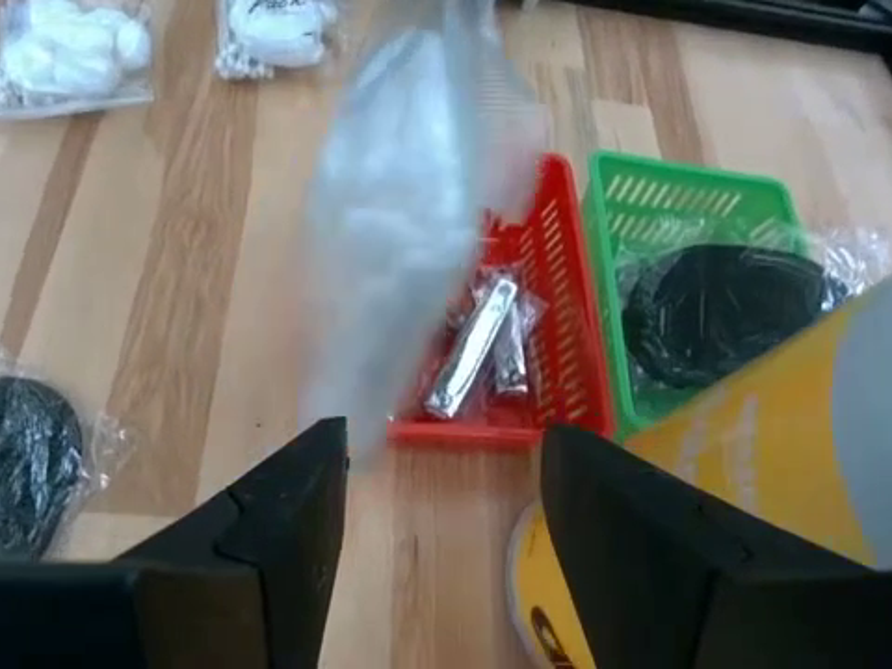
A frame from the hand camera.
Is there more horizontal room between the green tray @ (660, 205) and the right edge of the photo than between it and the left edge?
No
To make the small silvery tube @ (480, 335)'s bounding box enclose the white packet @ (75, 62) as well, do you extend it on the left or right side?
Left
